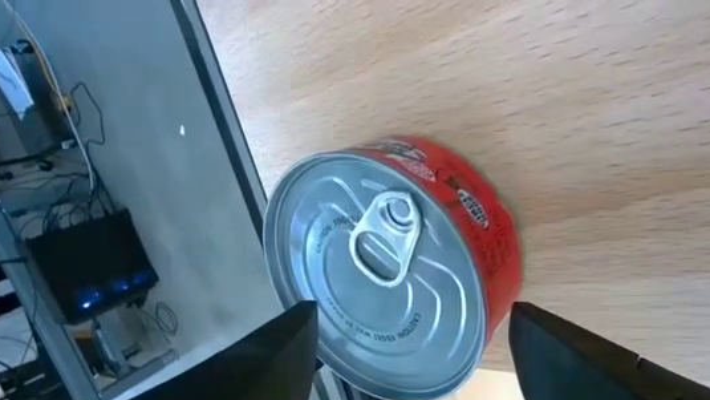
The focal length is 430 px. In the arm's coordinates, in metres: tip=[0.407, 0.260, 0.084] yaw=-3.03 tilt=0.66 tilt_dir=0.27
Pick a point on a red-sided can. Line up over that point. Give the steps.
Red-sided can: pixel (389, 285)
Where the gripper would land: (446, 294)
Offset right in the image ≈ -0.018 m
Offset up in the image ≈ -0.003 m
Image right, in the arm's axes = (cos(yaw), sin(yaw)) = (cos(-3.03), sin(-3.03)) = (-0.994, -0.111)
Image up, in the arm's axes = (-sin(yaw), cos(yaw)) = (0.111, -0.994)
Move = offset right * image right + offset up * image up = -0.018 * (-0.994, -0.111) + (-0.003) * (0.111, -0.994) = (0.018, 0.005) m
New position = tip + move = (0.407, 0.260) + (0.018, 0.005) = (0.425, 0.265) m
Distance to move = sqrt(0.018^2 + 0.005^2) = 0.019 m
Lined up to begin with (within 0.02 m)? 0.019 < 0.02, so yes
